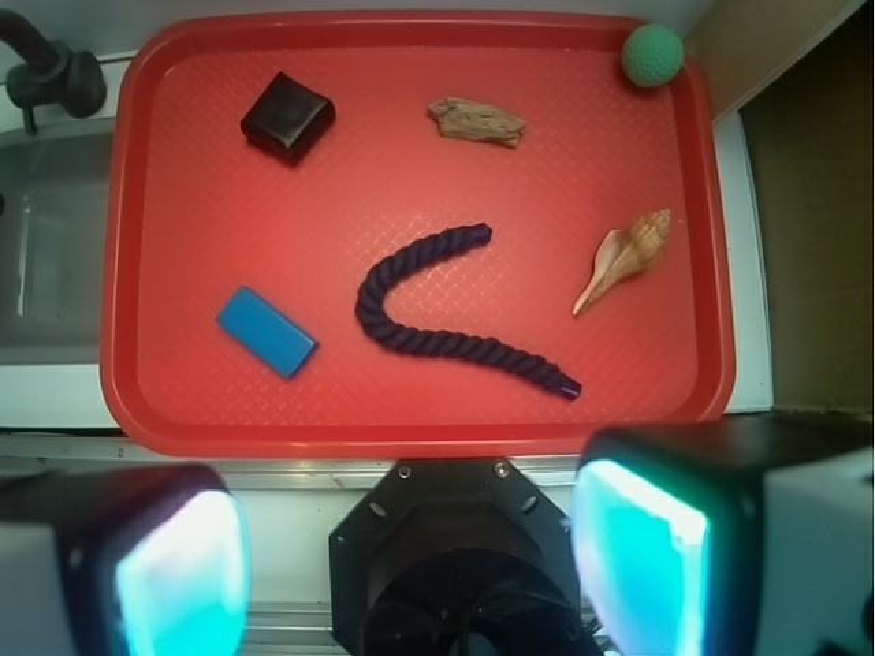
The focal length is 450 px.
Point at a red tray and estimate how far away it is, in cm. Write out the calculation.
Position in the image: (164, 409)
Endpoints: (107, 235), (722, 235)
Size in pixels = 722 - 107 = 615 px
Actual size ≈ 40.5 cm
Distance = focal length * actual size / size in pixels = 450 * 40.5 / 615 = 29.6 cm
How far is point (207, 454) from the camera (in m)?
0.28
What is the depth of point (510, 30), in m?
0.30
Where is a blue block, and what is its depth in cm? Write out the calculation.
Position in the image: (267, 331)
Endpoints: (229, 302), (303, 362)
Size in pixels = sqrt((303 - 229)^2 + (362 - 302)^2) = 95 px
Actual size ≈ 6.0 cm
Distance = focal length * actual size / size in pixels = 450 * 6.0 / 95 = 28.4 cm
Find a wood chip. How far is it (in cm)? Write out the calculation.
Position in the image: (476, 120)
Endpoints: (428, 114), (523, 128)
Size in pixels = sqrt((523 - 428)^2 + (128 - 114)^2) = 96 px
Actual size ≈ 6.3 cm
Distance = focal length * actual size / size in pixels = 450 * 6.3 / 96 = 29.5 cm
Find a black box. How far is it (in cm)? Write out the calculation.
Position in the image: (290, 118)
Endpoints: (265, 150), (310, 90)
Size in pixels = sqrt((310 - 265)^2 + (150 - 90)^2) = 75 px
Actual size ≈ 4.7 cm
Distance = focal length * actual size / size in pixels = 450 * 4.7 / 75 = 28.2 cm
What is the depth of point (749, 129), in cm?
30.4
